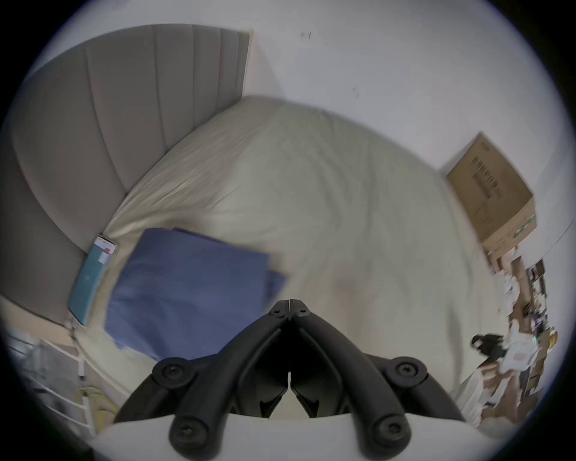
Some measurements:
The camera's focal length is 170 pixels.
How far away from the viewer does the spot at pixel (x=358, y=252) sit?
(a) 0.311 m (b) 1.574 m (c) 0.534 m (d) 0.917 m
(a) 0.311 m
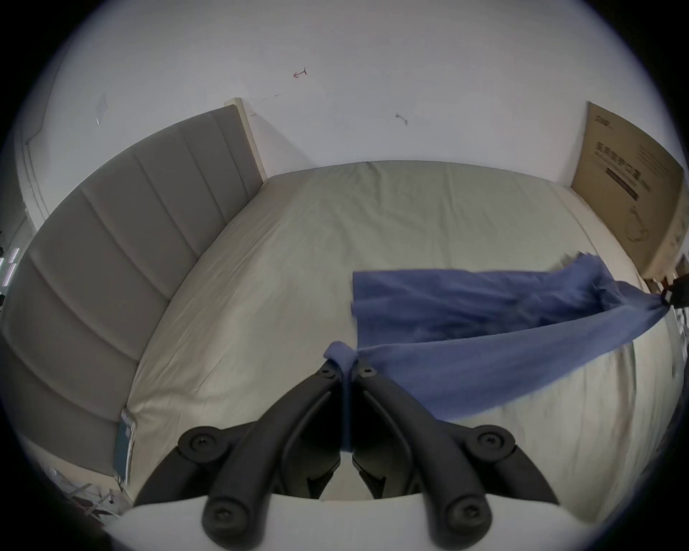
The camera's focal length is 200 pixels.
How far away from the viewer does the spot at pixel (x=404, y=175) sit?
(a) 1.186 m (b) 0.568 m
(b) 0.568 m
